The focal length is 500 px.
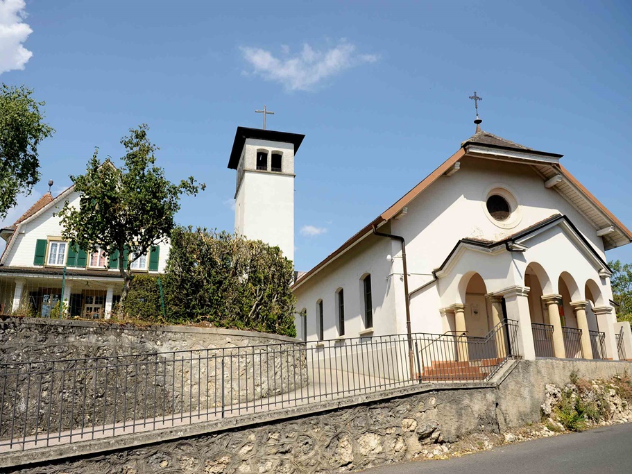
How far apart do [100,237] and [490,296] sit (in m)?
10.5

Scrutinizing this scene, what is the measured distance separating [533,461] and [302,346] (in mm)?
4844

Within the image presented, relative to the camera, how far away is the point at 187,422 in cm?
848

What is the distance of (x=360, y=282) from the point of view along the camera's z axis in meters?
17.6

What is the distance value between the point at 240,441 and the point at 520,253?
8860mm

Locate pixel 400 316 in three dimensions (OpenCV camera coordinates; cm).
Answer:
(245, 231, 1464)

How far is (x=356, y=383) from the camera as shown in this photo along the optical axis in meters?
13.1

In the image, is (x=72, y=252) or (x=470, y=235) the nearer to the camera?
(x=470, y=235)

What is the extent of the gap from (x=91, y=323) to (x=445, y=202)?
434 inches

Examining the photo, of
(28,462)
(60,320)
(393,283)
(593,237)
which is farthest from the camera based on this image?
(593,237)

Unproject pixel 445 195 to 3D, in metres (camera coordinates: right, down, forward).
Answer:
(4.14, -1.34, 16.23)

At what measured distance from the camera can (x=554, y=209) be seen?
17.8 metres

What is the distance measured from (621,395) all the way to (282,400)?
10.1 meters

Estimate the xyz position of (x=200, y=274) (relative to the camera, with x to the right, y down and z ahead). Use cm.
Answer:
(-285, 92, 1240)

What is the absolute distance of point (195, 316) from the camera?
11963 mm

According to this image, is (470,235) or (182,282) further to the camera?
(470,235)

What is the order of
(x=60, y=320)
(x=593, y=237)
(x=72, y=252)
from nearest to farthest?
(x=60, y=320)
(x=593, y=237)
(x=72, y=252)

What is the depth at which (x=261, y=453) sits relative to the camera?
8364 millimetres

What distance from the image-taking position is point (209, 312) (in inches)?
471

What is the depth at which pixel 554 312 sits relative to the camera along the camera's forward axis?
13791mm

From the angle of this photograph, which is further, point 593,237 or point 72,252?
point 72,252

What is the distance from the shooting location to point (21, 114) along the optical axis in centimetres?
1492

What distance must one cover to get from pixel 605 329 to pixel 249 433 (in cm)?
1230
